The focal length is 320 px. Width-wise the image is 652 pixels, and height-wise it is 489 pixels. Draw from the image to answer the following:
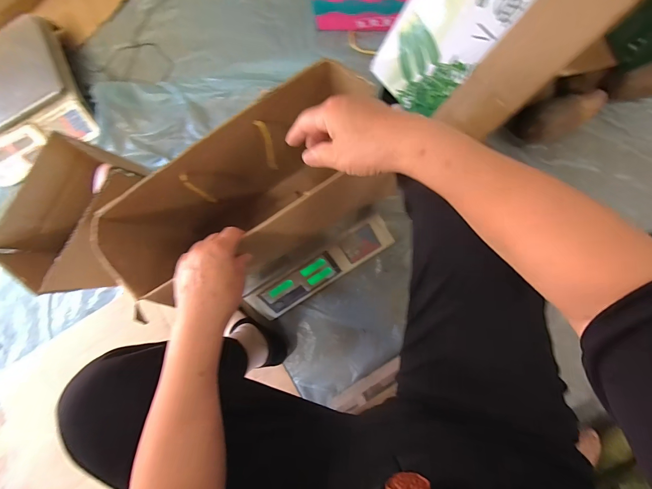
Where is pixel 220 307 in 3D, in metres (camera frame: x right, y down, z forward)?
(-0.106, 0.063, 0.318)

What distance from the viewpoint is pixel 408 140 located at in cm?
23.1

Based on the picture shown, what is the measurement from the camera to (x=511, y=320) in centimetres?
32.6

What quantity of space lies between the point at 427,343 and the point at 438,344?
17 millimetres

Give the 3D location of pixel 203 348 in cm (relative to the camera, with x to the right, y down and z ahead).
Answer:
(-11.7, 10.0, 30.4)

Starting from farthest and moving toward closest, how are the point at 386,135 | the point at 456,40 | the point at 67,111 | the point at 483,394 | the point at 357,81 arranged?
the point at 67,111
the point at 456,40
the point at 357,81
the point at 483,394
the point at 386,135

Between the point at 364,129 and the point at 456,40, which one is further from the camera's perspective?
the point at 456,40

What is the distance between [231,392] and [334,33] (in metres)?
0.830

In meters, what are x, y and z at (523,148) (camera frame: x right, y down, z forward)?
(0.433, -0.210, 0.694)

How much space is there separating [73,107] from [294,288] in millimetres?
724

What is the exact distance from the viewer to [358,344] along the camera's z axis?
708 mm

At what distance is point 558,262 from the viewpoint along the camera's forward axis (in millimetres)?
218

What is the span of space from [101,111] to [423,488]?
3.295 ft

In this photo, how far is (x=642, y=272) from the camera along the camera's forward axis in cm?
19.5

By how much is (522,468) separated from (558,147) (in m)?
0.668

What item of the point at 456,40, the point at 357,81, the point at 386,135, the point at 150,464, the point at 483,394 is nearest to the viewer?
the point at 386,135

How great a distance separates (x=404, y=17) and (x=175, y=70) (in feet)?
1.952

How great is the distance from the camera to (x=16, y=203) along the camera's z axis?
0.555 m

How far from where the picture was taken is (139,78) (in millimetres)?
865

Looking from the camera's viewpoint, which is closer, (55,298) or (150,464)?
(150,464)

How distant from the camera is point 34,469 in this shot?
0.825 m

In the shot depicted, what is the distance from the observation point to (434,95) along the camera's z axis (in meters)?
0.585

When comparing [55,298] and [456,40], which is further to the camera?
[55,298]
